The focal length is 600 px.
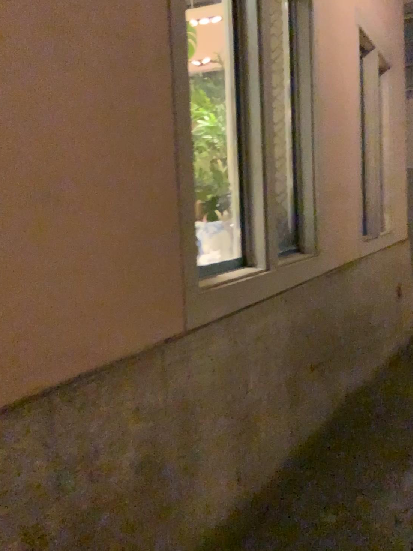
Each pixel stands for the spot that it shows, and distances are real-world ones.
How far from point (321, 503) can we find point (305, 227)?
1.84 metres

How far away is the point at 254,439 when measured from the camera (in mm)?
3081

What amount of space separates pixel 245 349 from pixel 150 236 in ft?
3.36

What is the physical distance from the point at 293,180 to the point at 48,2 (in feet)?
8.62

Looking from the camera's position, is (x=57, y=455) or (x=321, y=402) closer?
(x=57, y=455)

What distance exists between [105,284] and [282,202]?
2.04 m

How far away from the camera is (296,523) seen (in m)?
2.89

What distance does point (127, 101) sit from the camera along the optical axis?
6.81ft

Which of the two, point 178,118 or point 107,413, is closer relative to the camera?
point 107,413

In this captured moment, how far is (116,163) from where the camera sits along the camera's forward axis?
201 centimetres

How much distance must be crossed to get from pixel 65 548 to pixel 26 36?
1417mm

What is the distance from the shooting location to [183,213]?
2467 mm

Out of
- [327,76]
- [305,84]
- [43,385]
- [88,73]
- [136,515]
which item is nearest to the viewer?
[43,385]

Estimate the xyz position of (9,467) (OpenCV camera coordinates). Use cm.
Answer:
(-49, 48, 152)

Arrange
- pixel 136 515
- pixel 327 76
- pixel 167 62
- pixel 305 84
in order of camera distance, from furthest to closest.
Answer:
1. pixel 327 76
2. pixel 305 84
3. pixel 167 62
4. pixel 136 515

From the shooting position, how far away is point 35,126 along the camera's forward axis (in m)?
1.64

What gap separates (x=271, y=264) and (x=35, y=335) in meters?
2.05

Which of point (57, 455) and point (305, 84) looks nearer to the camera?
point (57, 455)

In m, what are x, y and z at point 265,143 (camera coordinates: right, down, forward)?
(0.33, -0.74, 3.37)

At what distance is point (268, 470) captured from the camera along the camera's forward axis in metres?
3.27

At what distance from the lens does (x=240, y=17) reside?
10.7ft

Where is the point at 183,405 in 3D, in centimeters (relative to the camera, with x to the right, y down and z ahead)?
(-9, 51, 240)

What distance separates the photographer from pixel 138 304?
7.06 ft
